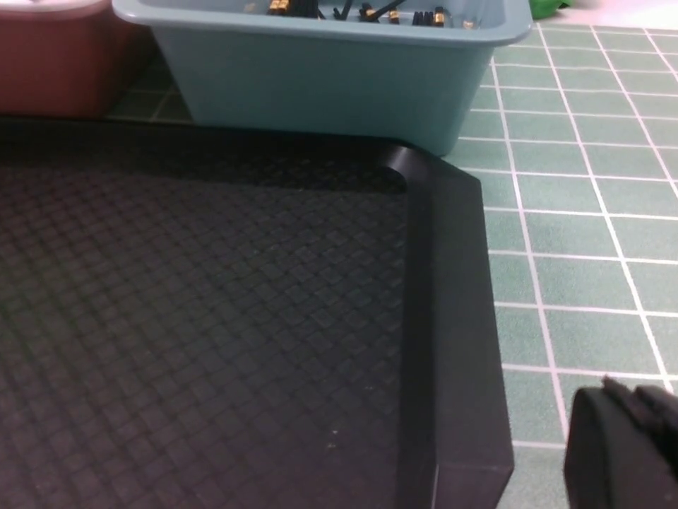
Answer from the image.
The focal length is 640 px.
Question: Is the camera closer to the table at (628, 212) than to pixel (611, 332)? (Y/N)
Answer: N.

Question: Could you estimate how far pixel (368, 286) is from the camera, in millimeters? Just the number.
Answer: 309

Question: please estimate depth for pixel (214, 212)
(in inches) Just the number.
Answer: 14.2

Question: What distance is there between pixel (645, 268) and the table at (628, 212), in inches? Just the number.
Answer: 2.0

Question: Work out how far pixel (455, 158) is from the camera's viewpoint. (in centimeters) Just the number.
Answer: 41.3

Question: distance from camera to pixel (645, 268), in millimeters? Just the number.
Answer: 323

